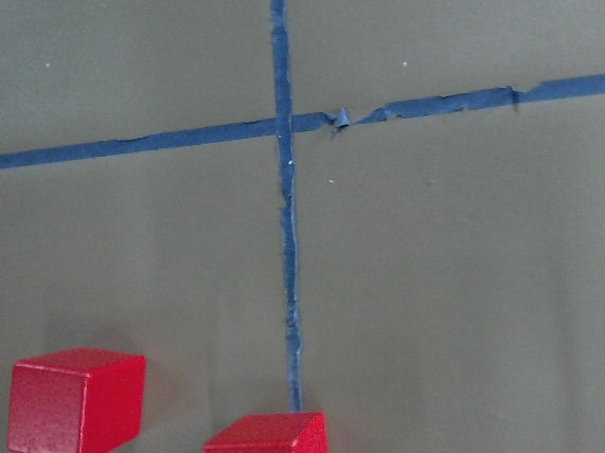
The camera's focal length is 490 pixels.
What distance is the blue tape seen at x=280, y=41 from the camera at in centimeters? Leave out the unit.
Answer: 28.7
